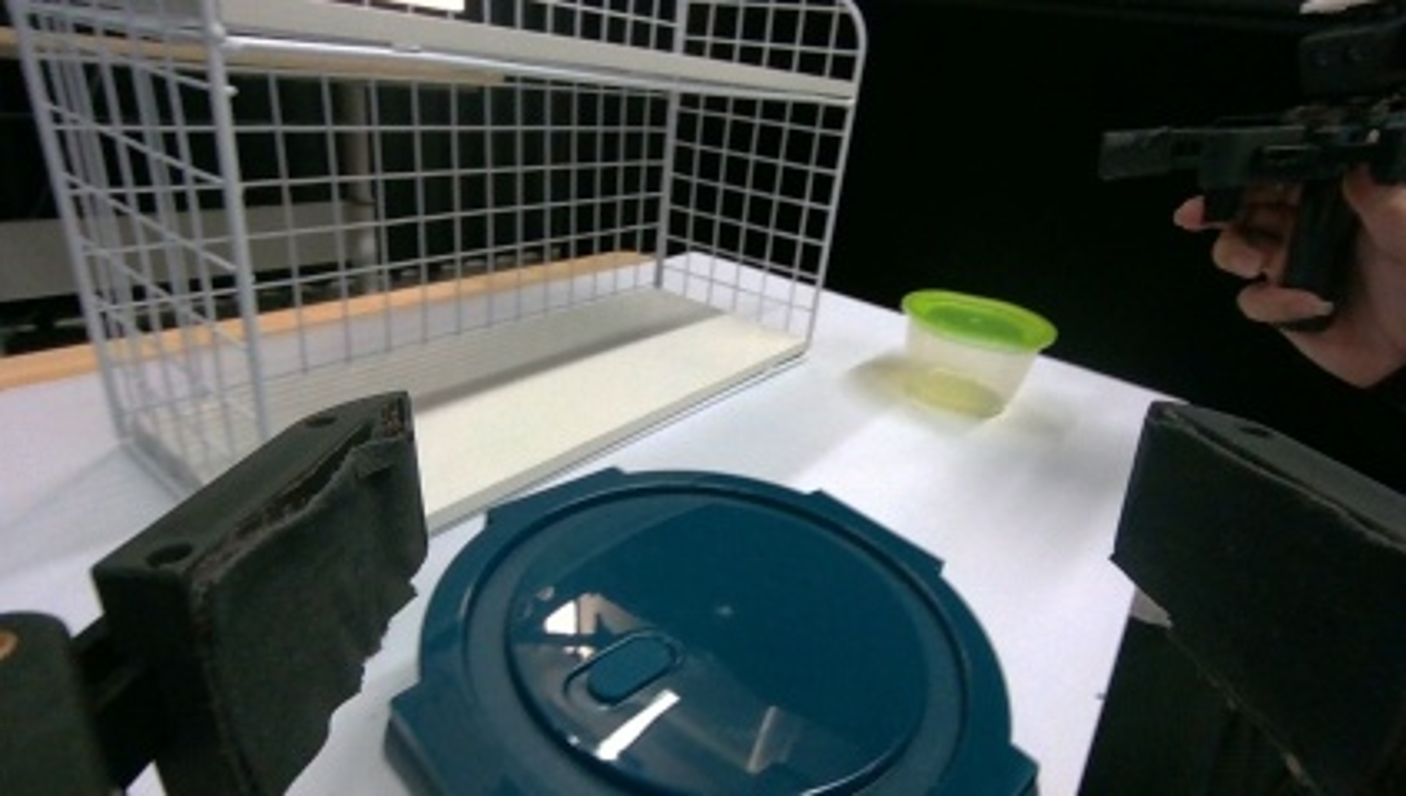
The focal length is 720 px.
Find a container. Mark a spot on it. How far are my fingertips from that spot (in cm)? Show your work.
Where the fingertips would meet: pixel (764, 446), depth ≈ 11.4 cm
Container: pixel (979, 339), depth ≈ 46.4 cm
Forward = object depth − fingertip depth = 46.4 − 11.4 = 35.0 cm
Right of the fingertips ≈ 16.9 cm
Down from the fingertips ≈ -4.5 cm
Total distance = √(forward² + right² + down²) = √(35.0² + 16.9² + (-4.5)²) = 39.1 cm
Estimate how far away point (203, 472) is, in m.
0.305
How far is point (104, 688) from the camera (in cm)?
5.5
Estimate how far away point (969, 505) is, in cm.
39.0
